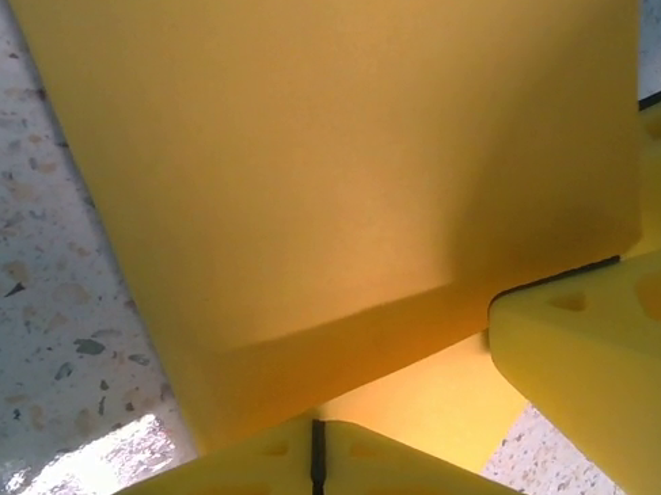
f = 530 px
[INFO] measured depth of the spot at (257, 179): 3.5 inches
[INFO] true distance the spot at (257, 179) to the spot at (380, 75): 1.1 inches
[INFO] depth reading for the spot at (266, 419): 4.2 inches
